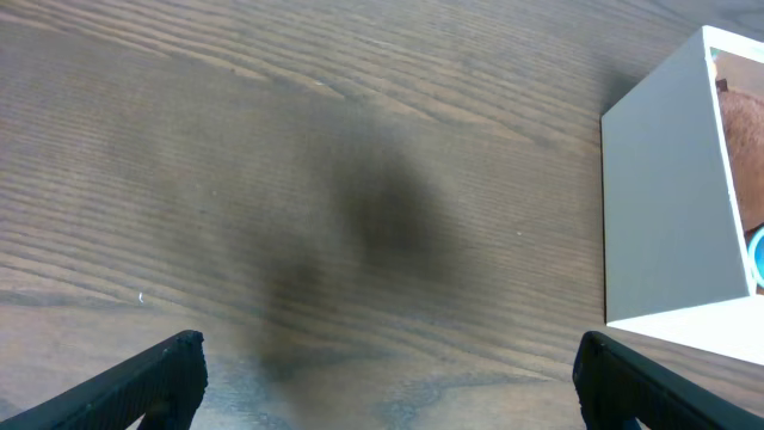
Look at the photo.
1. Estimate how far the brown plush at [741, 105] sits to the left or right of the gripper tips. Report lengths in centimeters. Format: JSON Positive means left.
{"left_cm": -23.2}
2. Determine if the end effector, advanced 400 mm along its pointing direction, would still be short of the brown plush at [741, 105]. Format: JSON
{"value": false}
